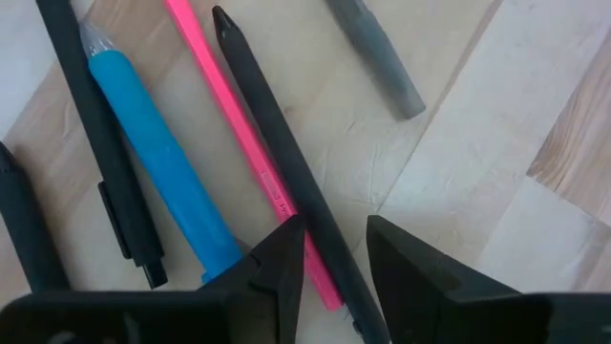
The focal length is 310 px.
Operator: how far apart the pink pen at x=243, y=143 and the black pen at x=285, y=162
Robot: 0.7 in
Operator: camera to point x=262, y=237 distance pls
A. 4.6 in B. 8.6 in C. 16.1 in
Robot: A
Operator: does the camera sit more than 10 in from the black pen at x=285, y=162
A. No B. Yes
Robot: A
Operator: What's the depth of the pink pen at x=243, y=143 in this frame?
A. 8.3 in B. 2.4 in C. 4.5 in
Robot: C
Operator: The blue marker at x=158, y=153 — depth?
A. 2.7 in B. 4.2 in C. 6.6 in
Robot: B
